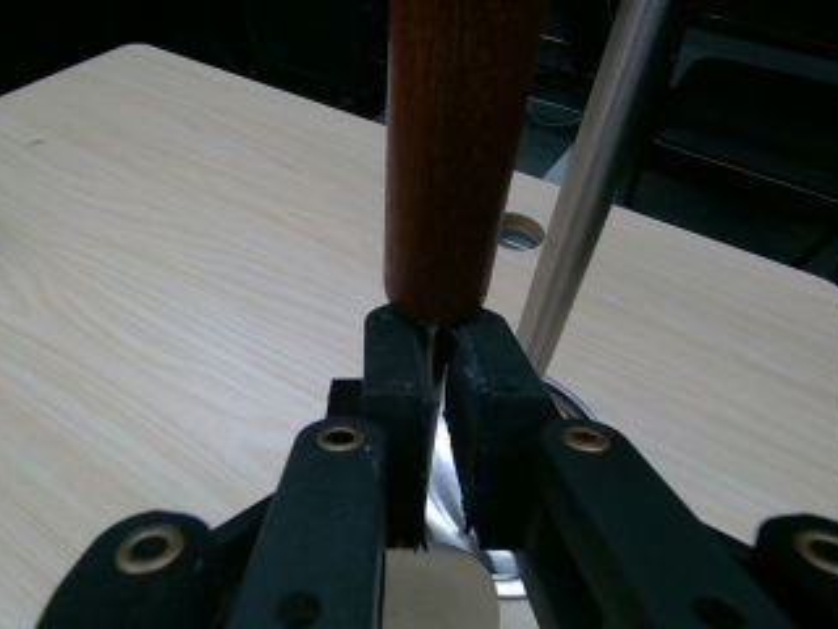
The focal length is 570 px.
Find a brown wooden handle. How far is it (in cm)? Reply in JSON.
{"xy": [462, 40], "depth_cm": 6.9}
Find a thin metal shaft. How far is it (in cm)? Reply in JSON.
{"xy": [645, 32], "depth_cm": 14.8}
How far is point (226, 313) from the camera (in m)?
0.400
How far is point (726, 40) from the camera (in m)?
1.223
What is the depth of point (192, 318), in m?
0.395
